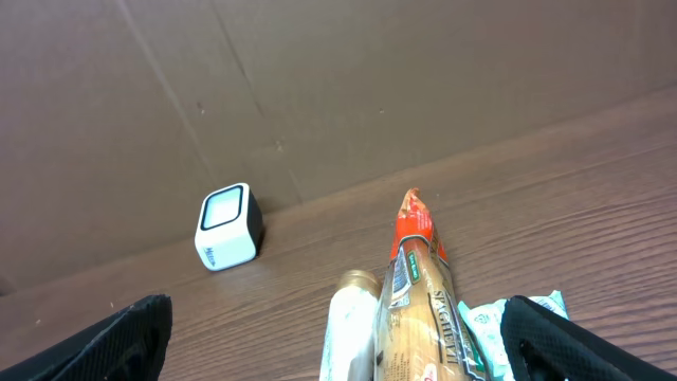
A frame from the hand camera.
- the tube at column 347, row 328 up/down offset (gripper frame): It's 15 centimeters down.
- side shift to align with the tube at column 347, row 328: 1 centimeter right.
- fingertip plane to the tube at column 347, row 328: 14 centimeters.
